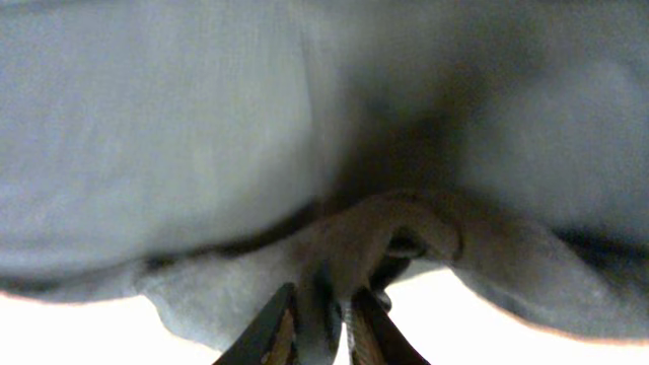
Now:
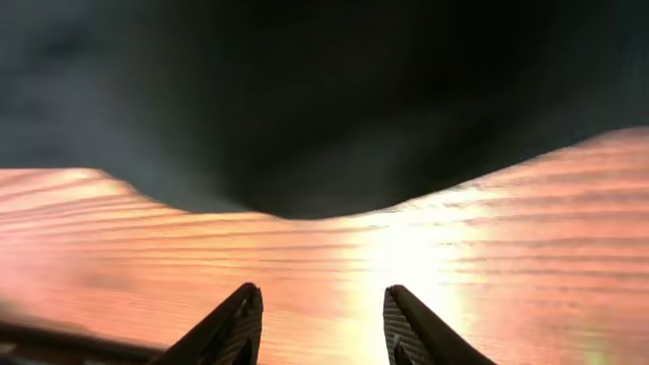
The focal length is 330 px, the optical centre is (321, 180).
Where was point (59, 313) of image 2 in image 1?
out of view
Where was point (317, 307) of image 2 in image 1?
out of view
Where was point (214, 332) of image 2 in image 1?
on the gripper
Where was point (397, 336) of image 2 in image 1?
on the gripper
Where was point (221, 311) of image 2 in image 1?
on the gripper
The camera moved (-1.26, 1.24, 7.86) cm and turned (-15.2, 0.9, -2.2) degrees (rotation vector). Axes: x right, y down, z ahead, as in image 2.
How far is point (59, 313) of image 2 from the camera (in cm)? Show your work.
In image 1: out of view, so can't triangulate
Depth ≈ 28.7 cm
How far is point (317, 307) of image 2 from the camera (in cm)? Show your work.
In image 1: out of view, so can't triangulate
Depth ≈ 18.5 cm
